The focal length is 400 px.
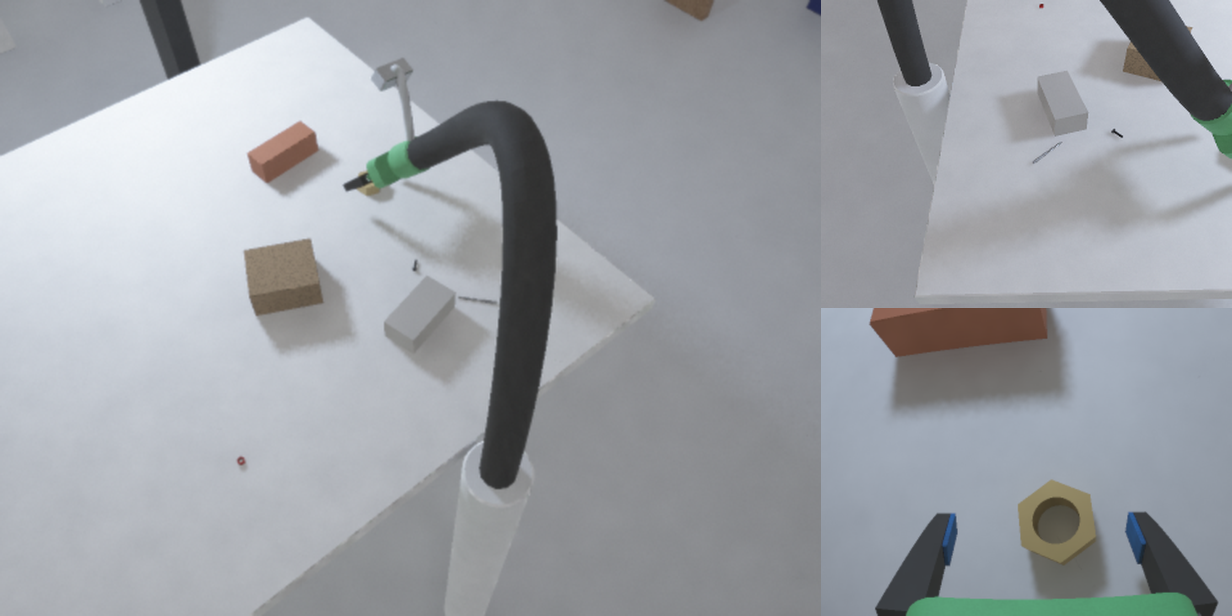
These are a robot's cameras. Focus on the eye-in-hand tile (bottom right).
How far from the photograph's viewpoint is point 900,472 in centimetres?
25.2

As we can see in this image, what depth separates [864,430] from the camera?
26.8 cm

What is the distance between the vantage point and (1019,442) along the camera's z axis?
0.244 meters

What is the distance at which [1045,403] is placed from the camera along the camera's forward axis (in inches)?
9.82

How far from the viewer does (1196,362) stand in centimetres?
24.0

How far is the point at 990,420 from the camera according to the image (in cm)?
25.2

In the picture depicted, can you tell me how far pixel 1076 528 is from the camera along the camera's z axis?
221 mm

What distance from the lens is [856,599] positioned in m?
0.229
